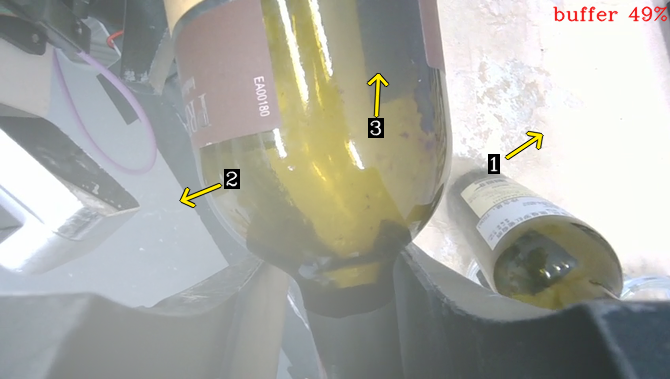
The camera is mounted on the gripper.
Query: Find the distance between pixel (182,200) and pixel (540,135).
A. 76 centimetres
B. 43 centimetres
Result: B
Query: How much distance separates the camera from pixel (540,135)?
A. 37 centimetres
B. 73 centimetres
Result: A
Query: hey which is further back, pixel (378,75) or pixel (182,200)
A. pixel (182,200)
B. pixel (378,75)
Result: A
